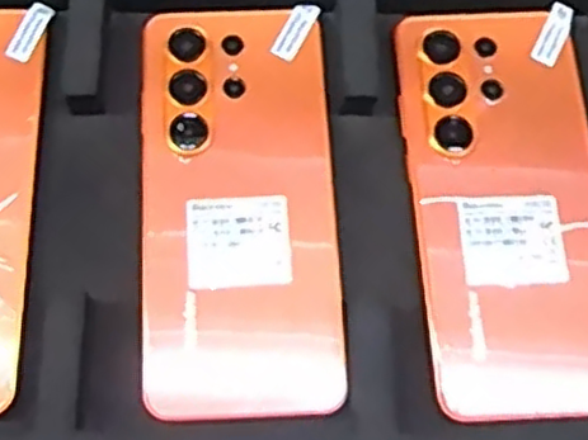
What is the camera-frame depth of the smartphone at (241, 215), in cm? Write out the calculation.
Edge pixels: (231, 12), (247, 420)
Physical size across the line of sight ≈ 16.5 cm
Size in pixels = √((247 - 231)² + (420 - 12)²) = 408 px
Focal length ≈ 850 px
Distance = focal length × physical size / size in pixels = 850 × 16.5 / 408 = 34.4 cm
